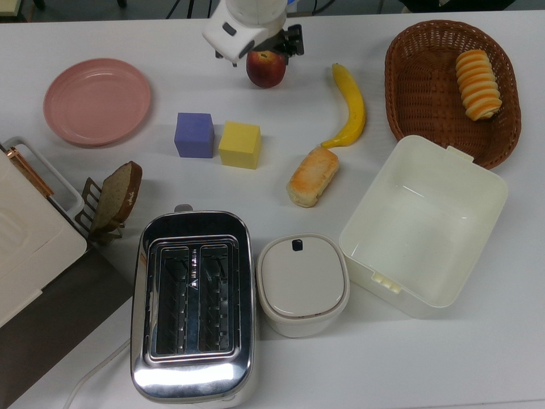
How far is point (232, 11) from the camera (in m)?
0.702
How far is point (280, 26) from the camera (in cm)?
74.4
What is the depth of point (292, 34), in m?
0.826
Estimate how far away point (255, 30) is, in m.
0.710
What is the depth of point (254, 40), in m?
0.726
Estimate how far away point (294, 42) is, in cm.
83.7
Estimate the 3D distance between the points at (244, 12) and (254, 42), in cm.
5.5
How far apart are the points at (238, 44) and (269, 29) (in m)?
0.051
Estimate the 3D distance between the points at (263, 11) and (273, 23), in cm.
3.6
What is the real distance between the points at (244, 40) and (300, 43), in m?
0.154
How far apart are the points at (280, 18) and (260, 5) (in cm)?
6.3
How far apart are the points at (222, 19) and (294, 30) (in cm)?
15.2
